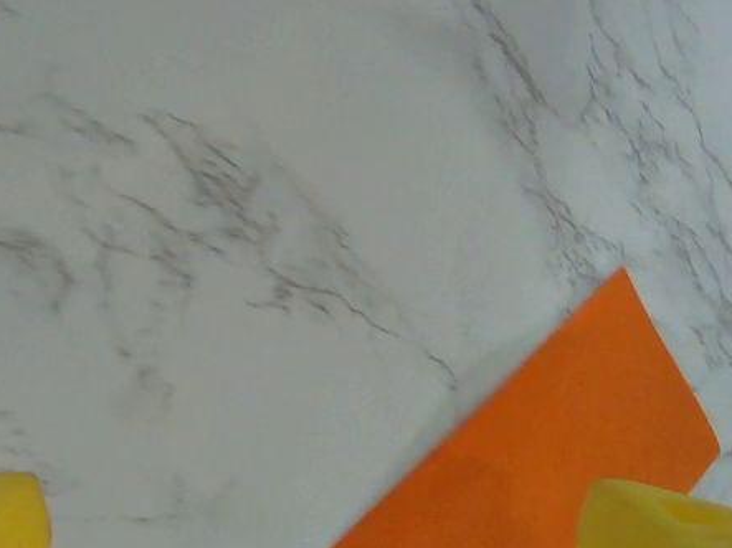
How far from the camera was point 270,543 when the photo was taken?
18.9cm

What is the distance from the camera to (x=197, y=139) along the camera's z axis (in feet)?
0.614

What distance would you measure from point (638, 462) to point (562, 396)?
50mm

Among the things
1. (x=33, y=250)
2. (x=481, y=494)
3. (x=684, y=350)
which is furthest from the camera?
(x=684, y=350)

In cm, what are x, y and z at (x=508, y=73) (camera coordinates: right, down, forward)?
(5.1, -7.3, 24.7)

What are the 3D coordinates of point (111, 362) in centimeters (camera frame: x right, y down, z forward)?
(-7.0, 2.4, 17.1)

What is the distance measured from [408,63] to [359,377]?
0.107m

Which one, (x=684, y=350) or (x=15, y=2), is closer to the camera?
(x=15, y=2)

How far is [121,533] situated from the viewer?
16.8 cm

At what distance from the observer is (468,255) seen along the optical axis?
232 millimetres

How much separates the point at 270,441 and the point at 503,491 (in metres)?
0.092

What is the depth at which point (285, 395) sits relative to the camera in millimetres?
195

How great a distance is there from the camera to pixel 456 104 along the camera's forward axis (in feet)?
0.769

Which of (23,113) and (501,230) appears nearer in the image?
(23,113)

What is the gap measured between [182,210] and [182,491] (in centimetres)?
8.0

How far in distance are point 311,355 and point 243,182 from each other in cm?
5.7

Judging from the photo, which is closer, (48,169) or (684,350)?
(48,169)

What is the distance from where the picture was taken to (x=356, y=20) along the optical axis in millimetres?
216

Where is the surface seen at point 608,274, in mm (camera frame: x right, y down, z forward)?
(96, 1, 266)

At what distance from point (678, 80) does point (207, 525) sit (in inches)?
10.34

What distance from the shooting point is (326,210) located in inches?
8.12

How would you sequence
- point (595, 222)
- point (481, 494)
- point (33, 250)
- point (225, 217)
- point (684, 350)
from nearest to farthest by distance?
point (33, 250) → point (225, 217) → point (481, 494) → point (595, 222) → point (684, 350)

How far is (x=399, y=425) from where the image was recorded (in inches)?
8.42
